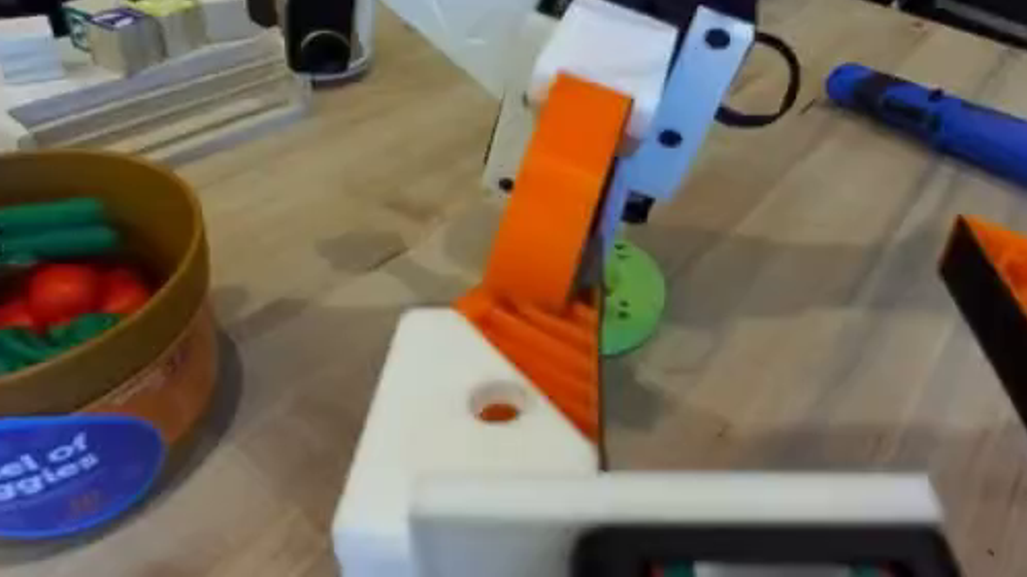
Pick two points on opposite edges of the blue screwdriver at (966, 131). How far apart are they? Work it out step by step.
Real size ≈ 4.2 cm
Edge pixels: (958, 156), (976, 105)
Apparent size = √((976 − 958)² + (156 − 105)²) = 54 px
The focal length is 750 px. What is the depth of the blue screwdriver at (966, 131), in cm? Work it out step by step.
Distance = focal length × real size ÷ apparent size = 750 × 4.2 ÷ 54 = 58.3 cm
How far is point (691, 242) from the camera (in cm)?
48.1
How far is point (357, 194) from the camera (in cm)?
48.0
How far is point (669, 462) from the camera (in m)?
0.344
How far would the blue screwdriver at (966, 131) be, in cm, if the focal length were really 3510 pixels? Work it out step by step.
Distance = focal length × real size ÷ apparent size = 3510 × 4.2 ÷ 54 = 273.0 cm
